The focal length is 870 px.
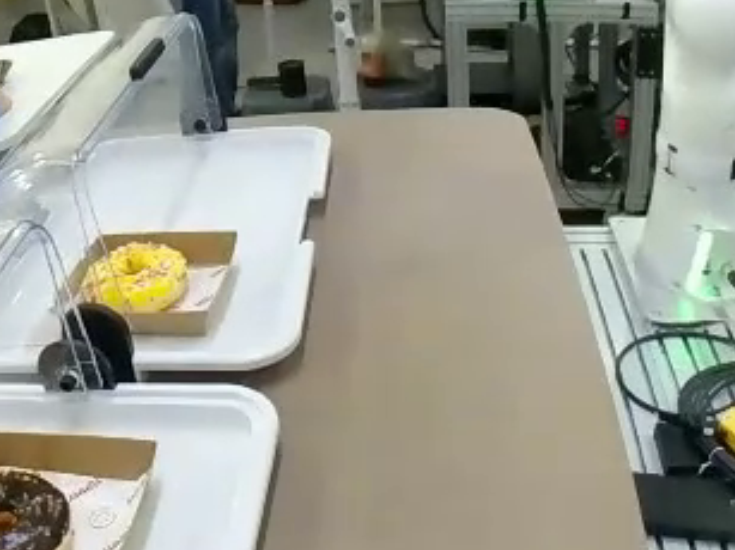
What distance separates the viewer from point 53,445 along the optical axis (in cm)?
55.6

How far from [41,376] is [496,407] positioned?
1.089 feet

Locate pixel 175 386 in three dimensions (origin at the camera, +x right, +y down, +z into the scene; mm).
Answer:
(-137, 80, 611)

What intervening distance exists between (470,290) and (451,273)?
3.3 centimetres

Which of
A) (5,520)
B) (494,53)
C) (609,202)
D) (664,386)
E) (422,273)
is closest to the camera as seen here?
(5,520)

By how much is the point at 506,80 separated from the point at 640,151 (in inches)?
27.54

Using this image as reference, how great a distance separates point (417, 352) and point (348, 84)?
5.899 ft

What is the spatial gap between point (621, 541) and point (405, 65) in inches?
98.33

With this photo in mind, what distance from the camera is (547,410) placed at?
2.032 ft

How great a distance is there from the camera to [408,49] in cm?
293.6

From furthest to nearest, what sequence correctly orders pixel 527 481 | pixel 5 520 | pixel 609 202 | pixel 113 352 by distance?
pixel 609 202 → pixel 113 352 → pixel 527 481 → pixel 5 520

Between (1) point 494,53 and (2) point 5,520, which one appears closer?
(2) point 5,520

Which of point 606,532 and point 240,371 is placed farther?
point 240,371

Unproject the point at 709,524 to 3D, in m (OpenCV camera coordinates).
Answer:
(0.300, 0.203, 0.687)

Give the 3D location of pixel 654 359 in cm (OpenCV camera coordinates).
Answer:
(31.2, 8.5, 90.3)

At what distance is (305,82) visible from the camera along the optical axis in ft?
9.120

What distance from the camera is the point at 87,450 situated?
1.820 ft

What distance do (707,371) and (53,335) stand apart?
0.643 m

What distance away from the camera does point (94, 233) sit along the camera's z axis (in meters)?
0.834

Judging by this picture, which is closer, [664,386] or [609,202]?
[664,386]

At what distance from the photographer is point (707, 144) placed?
2.940 ft

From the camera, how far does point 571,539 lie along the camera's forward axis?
0.519 metres

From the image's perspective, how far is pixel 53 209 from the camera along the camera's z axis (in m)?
0.570
